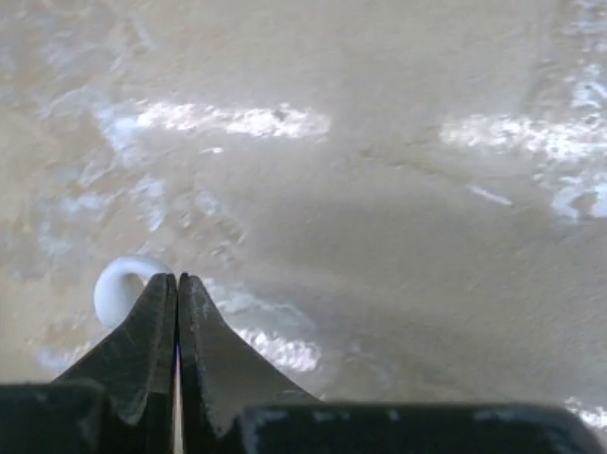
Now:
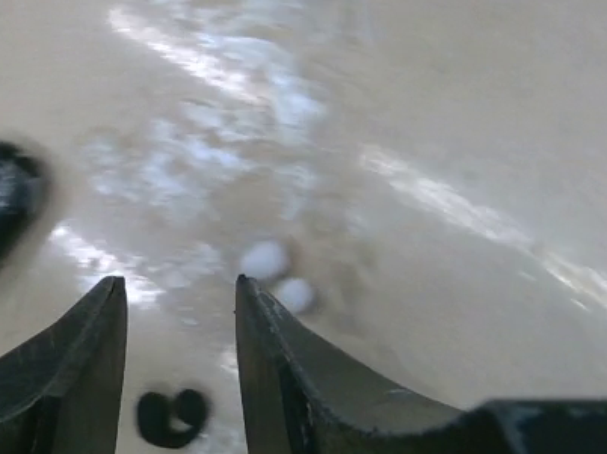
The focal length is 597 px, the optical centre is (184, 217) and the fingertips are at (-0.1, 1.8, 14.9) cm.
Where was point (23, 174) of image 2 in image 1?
out of view
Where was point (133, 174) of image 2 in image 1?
[32, 250]
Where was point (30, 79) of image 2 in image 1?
out of view
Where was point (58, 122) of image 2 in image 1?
out of view
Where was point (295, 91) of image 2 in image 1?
[116, 117]
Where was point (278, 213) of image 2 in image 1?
[146, 228]
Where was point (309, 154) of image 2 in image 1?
[149, 164]
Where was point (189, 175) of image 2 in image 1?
[71, 230]
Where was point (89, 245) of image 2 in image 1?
[25, 326]
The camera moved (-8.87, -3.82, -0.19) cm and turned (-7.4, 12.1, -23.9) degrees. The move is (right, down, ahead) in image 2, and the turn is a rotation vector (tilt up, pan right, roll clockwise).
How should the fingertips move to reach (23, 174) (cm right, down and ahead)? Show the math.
In image 1: out of view, so can't triangulate
Estimated depth ≈ 22.7 cm
Right of the camera = (x - centre x) · depth / focal length = (23 - 184) · 22.7 / 597 = -6.1 cm
Down from the camera = (y - centre y) · depth / focal length = (174 - 217) · 22.7 / 597 = -1.6 cm
Offset = (right, down, depth) - fingertips = (-6.1, -1.6, 22.7) - (-0.1, 1.8, 14.9) = (-6.0, -3.4, 7.8) cm
Between the fingers? no
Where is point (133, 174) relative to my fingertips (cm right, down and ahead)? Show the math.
In image 1: (32, 250)
Lens distortion: small
With the camera's turn undone = (32, 250) rotated by (7.4, -12.1, 23.9) degrees = (-94, 76)
Disparity in x = -94 - 133 = -227 px
Pixels from centre = -94 - 184 = -278 px
Depth = (focal length · move right - pixels from centre · move ahead) / disparity = (597 · (-8.87) - (-278) · (-0.19)) / (-227) = (-5295.39 - 52.82) / (-227) = -5348.21 / (-227) = 23.6 cm
Right of the camera = (x - centre x) · depth / focal length = (133 - 184) · 23.6 / 597 = -2.0 cm
Down from the camera = (y - centre y) · depth / focal length = (174 - 217) · 23.6 / 597 = -1.7 cm
Offset = (right, down, depth) - fingertips = (-2.0, -1.7, 23.6) - (-0.1, 1.8, 14.9) = (-1.9, -3.5, 8.7) cm
Between the fingers? no
